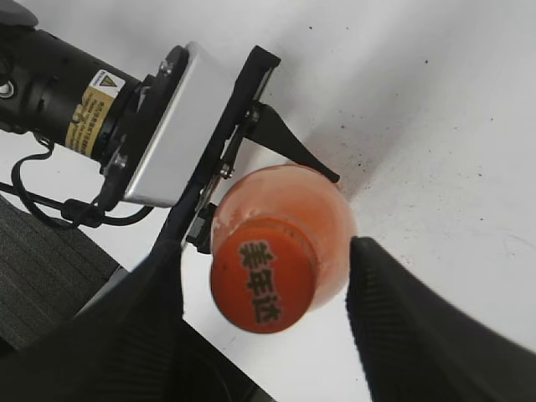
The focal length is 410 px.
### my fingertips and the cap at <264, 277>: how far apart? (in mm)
roughly 11 mm

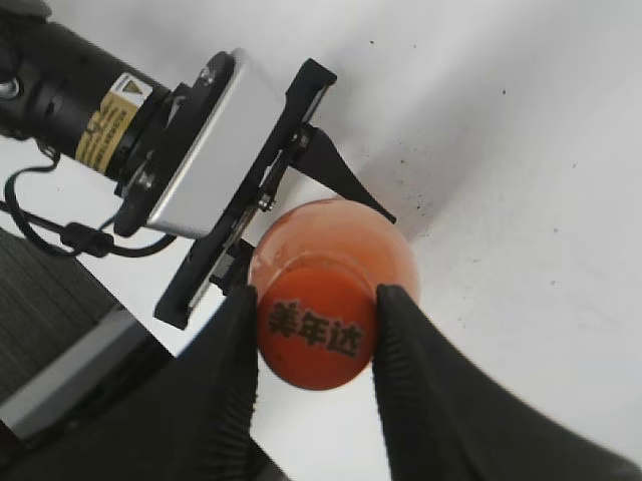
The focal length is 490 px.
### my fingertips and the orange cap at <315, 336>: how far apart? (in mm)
roughly 7 mm

